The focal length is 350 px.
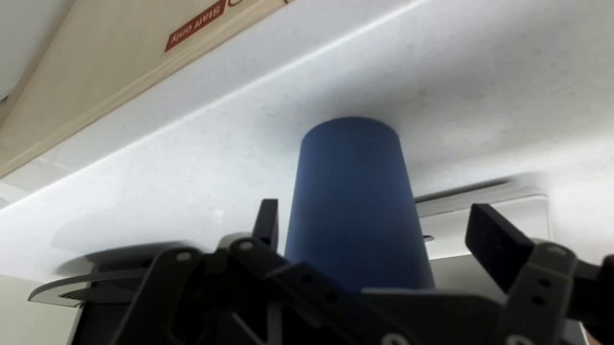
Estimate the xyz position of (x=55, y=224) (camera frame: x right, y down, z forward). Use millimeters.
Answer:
(-239, 48, 332)

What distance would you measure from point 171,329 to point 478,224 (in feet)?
0.41

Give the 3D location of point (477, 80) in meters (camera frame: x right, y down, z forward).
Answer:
(0.076, -0.043, 0.160)

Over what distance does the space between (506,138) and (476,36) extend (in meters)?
0.08

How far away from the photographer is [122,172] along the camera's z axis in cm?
24.1

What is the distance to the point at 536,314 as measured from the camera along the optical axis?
80 mm

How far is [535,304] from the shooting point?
84mm

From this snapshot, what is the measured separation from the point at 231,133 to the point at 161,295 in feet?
0.40

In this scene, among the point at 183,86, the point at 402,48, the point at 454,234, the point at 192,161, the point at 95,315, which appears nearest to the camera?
the point at 402,48

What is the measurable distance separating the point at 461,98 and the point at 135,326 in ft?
0.53

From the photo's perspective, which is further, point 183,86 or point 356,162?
point 183,86

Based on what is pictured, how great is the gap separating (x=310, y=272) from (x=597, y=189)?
25.5cm

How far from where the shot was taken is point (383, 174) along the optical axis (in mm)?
166

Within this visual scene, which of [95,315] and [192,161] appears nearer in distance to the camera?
[192,161]

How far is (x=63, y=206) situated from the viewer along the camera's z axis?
29.4cm

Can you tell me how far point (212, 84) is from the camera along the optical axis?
0.592ft

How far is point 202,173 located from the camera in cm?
23.8

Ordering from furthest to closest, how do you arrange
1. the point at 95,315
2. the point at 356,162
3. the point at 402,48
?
the point at 95,315 → the point at 356,162 → the point at 402,48

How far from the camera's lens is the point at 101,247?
0.39m

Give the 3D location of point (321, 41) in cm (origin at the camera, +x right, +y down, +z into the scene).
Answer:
(0.5, -5.5, 14.7)

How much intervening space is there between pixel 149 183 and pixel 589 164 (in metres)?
0.29

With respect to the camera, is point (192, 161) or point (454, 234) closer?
point (192, 161)

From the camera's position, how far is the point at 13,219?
32.1 cm
